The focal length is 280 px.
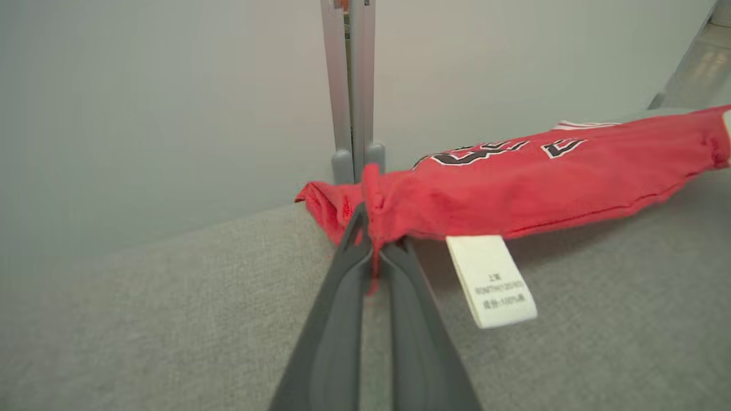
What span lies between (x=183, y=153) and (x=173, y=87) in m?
0.103

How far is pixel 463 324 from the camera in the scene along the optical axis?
0.461 feet

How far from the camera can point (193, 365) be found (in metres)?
0.130

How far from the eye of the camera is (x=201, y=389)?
12.2 cm

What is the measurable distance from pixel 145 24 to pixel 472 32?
1.549 feet

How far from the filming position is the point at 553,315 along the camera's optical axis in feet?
0.480

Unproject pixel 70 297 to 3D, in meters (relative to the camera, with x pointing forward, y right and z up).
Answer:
(0.164, -0.185, -0.065)

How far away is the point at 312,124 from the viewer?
468 millimetres

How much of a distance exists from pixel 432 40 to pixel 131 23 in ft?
1.354

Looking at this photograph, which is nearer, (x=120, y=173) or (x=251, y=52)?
(x=251, y=52)

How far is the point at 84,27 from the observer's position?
0.297 m

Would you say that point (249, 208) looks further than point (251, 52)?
Yes

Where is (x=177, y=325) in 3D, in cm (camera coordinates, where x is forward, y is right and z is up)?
(14.7, -10.2, -7.1)

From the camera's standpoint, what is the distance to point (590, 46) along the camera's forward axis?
0.560 meters

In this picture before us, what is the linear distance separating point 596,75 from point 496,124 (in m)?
0.271

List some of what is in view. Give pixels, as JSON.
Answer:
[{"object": "metal post", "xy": [363, 85]}, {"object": "garment", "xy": [531, 182]}, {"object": "white care label", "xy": [491, 280]}]

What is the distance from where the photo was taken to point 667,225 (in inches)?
7.83

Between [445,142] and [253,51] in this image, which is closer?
[253,51]
